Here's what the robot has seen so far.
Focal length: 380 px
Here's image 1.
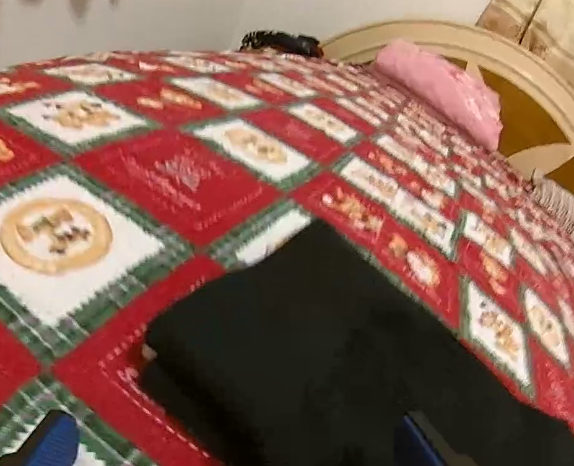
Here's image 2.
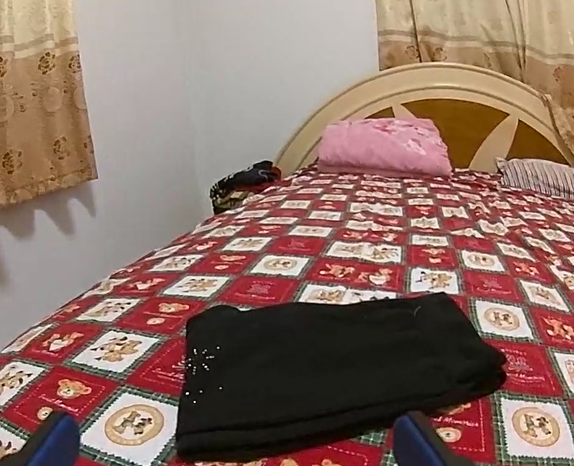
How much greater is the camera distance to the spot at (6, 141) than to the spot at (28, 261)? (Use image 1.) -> 0.052 metres
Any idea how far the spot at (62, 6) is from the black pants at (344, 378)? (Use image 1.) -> 1.369 metres
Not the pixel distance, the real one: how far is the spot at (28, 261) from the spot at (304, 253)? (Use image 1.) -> 0.123 metres
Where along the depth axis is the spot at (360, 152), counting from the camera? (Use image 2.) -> 1.555 metres
